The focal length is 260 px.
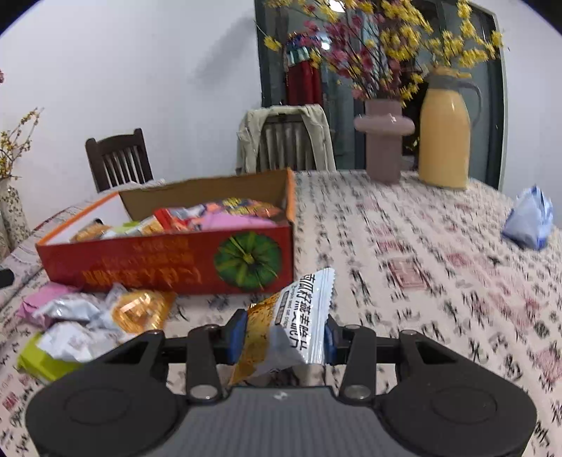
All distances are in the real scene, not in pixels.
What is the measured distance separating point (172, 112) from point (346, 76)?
1.477 metres

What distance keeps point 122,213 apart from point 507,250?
0.643 meters

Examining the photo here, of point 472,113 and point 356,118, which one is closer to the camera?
point 356,118

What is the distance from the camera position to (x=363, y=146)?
1948 millimetres

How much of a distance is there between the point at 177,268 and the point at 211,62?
79.29 inches

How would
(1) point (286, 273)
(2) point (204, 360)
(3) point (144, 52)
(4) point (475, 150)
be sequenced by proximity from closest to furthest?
(2) point (204, 360), (1) point (286, 273), (3) point (144, 52), (4) point (475, 150)

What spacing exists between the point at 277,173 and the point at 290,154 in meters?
1.075

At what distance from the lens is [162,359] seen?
3.02 inches

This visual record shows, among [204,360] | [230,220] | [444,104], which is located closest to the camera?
[204,360]

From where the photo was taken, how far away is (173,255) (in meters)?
0.218

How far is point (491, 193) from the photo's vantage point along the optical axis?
525 millimetres

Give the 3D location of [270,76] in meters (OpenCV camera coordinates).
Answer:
(-0.086, -1.395, 1.712)

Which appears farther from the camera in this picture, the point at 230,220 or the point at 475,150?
the point at 475,150

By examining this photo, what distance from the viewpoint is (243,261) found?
0.722 ft

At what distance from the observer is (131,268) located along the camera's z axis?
22.8 cm

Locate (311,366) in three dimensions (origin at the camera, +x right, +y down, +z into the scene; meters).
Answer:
(0.020, 0.078, 0.168)

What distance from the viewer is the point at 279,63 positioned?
5.494ft

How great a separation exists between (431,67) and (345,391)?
72.7 centimetres

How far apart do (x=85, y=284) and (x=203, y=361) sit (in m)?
0.273

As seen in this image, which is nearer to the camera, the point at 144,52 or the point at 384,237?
the point at 384,237

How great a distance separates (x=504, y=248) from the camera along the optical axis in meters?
0.277

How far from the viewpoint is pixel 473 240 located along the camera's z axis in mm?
304

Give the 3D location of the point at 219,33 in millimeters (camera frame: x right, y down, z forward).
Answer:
(-485, -1693, 1433)
